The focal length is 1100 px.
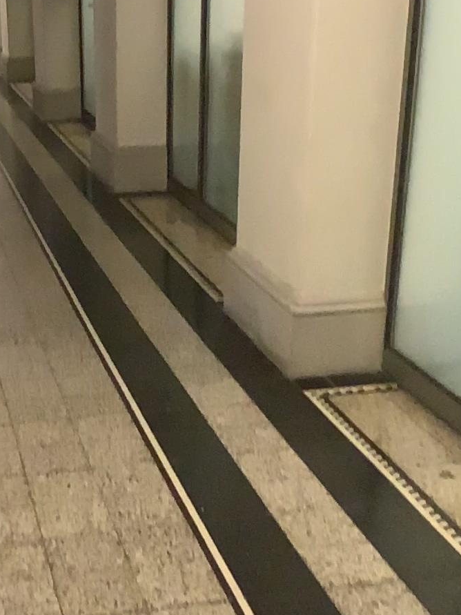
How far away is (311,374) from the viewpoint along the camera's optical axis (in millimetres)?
4060

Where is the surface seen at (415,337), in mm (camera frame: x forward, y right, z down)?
(3964, 647, 110)

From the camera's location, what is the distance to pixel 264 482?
3.25 meters

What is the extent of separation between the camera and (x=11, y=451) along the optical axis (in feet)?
11.1

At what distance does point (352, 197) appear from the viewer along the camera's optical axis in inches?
157

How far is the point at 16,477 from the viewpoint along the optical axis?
322 cm

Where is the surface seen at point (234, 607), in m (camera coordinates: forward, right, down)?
(2.60, 0.01, 0.72)

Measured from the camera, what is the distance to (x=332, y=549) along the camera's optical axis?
2885 millimetres

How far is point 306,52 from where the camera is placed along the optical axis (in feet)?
12.5

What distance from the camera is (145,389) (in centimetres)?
394

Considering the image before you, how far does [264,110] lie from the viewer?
13.1 feet
